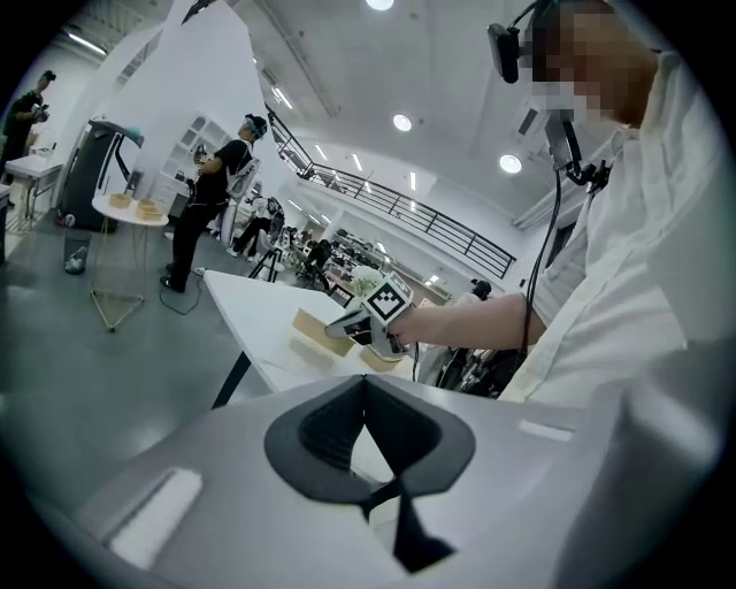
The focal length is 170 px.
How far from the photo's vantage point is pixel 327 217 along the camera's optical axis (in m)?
5.031

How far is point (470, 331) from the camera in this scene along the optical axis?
275mm

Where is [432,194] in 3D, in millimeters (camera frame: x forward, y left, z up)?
(4580, -1962, 2881)

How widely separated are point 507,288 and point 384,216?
3.767 metres

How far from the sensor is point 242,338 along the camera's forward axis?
31.4cm

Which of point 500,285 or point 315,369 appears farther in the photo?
point 500,285

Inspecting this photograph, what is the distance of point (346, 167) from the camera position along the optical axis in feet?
16.728

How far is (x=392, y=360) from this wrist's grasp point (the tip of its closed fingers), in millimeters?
500

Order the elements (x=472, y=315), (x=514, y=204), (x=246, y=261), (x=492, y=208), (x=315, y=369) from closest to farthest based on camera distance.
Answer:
1. (x=472, y=315)
2. (x=315, y=369)
3. (x=246, y=261)
4. (x=514, y=204)
5. (x=492, y=208)

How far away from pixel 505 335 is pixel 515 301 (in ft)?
0.211

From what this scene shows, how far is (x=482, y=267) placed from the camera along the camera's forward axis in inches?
160.33

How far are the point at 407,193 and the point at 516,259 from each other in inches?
145.86

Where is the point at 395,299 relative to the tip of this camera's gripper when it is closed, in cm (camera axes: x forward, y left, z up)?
(19.7, -4.3, 4.0)

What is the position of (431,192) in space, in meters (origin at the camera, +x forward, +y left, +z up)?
(4.588, -1.937, 2.963)

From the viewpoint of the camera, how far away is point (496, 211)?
417.9 cm

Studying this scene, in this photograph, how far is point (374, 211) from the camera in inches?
182.37

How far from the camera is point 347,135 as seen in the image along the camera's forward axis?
166.97 inches

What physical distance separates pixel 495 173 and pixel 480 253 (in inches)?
85.85

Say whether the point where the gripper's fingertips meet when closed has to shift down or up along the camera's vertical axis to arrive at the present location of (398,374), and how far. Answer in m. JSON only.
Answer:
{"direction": "down", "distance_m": 0.252}

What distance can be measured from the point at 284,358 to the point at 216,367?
3.374ft

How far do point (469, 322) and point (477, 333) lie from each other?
0.026m

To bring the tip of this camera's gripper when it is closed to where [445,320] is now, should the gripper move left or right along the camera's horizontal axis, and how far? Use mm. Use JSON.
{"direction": "right", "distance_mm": 134}

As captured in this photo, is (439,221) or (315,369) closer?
(315,369)

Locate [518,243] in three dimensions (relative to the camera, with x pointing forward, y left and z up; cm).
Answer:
(393.9, -431.4, 139.1)

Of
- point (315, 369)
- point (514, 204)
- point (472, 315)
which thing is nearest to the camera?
point (472, 315)

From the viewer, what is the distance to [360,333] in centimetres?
34.4

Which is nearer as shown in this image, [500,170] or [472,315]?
[472,315]
